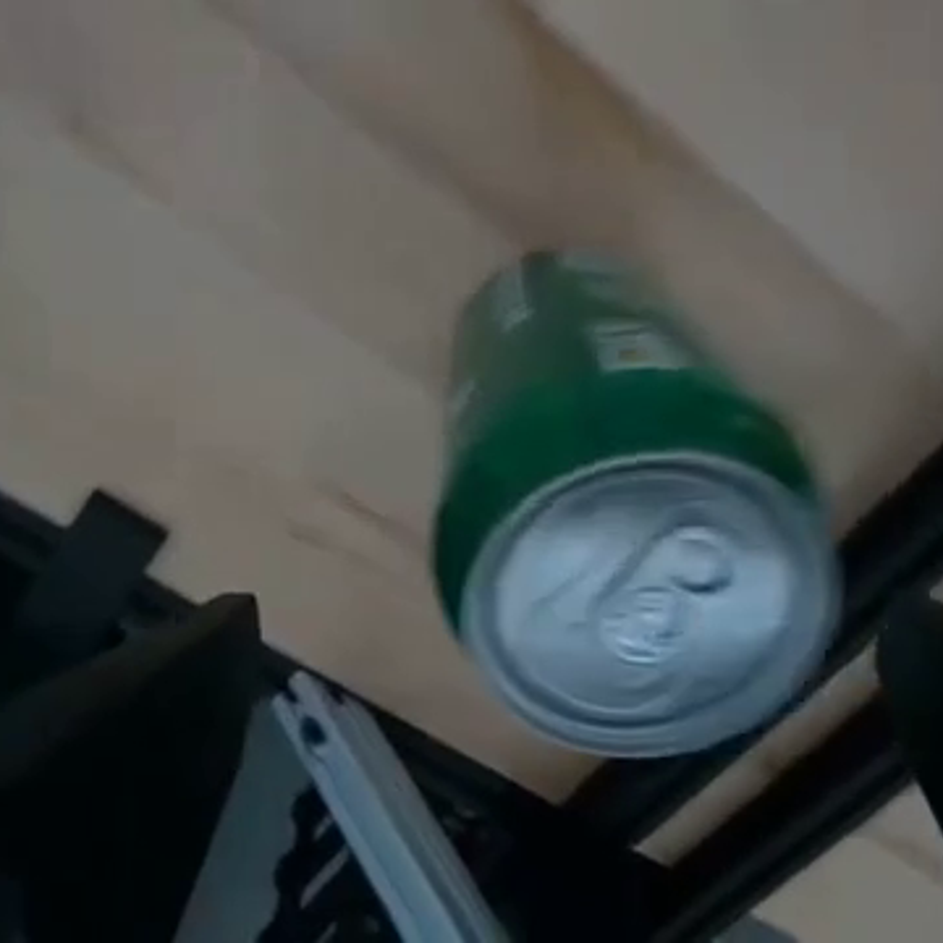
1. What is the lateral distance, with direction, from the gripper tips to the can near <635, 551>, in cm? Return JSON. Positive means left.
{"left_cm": -1.2}
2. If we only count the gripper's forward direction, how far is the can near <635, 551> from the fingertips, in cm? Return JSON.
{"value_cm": 1.3}
